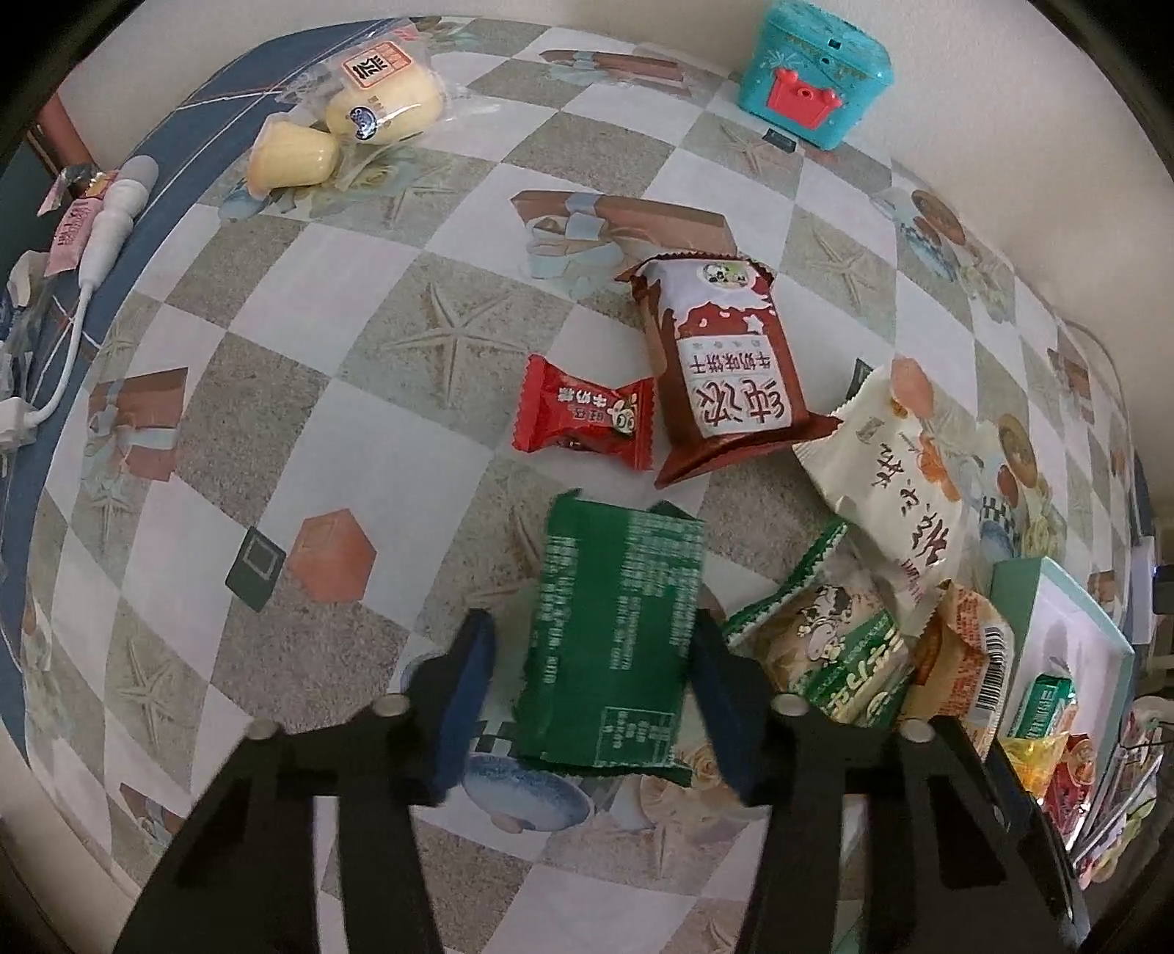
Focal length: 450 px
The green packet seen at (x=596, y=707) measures 3.9 cm across.
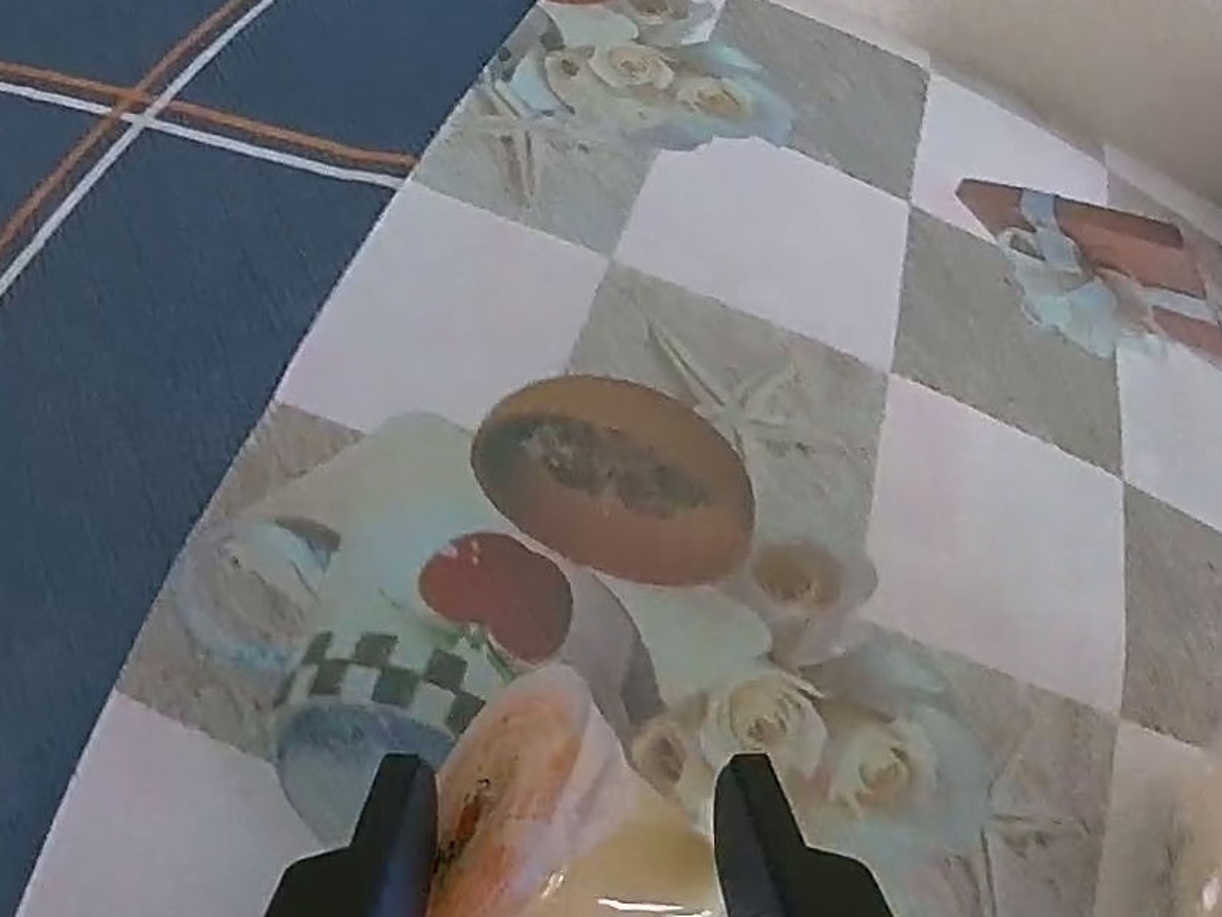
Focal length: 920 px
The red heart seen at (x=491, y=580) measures 1.6 cm across.
